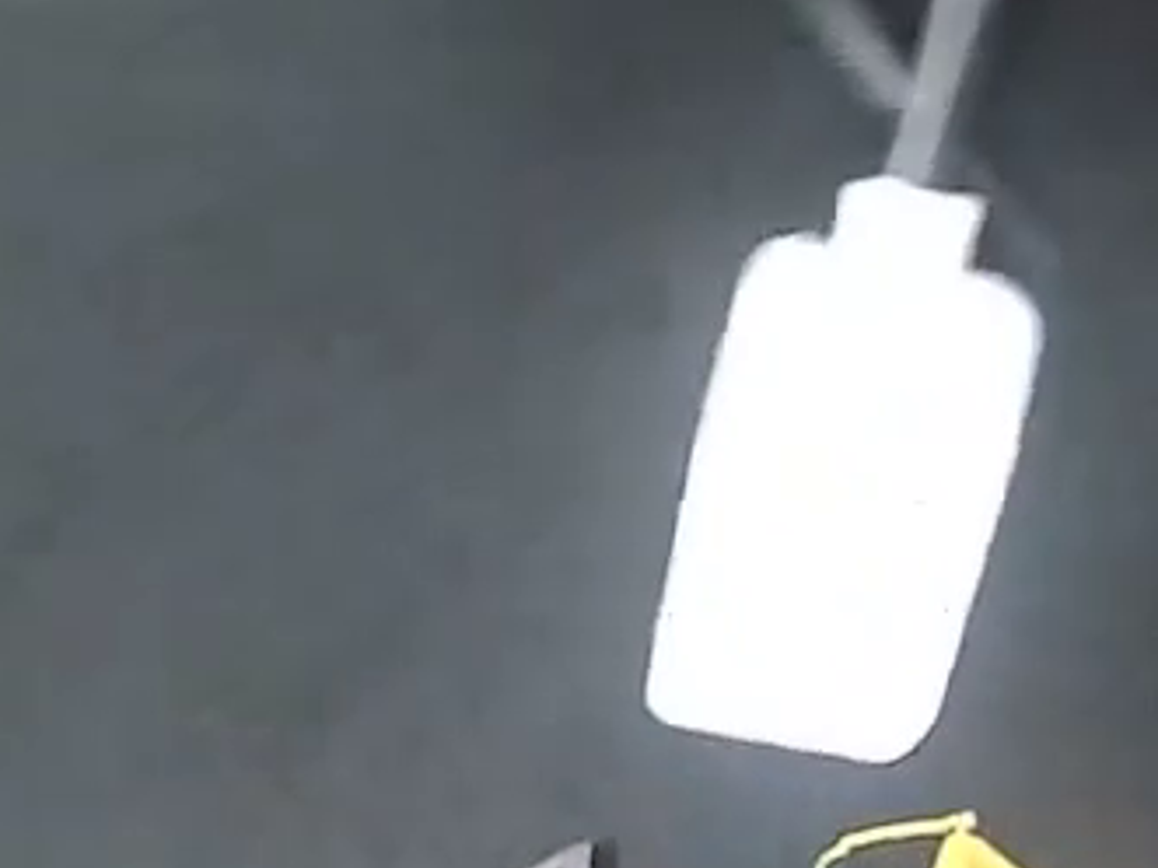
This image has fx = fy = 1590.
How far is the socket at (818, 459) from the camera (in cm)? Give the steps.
Actual size ≈ 3.5 cm
Edges: (699, 432), (1002, 503)
Apparent size = √((1002 - 699)² + (503 - 432)²) = 311 px
Distance = focal length × actual size / apparent size = 1590 × 3.5 / 311 = 17.9 cm
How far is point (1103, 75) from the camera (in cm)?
16.2
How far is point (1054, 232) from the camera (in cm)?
16.9
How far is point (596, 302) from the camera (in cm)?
17.2
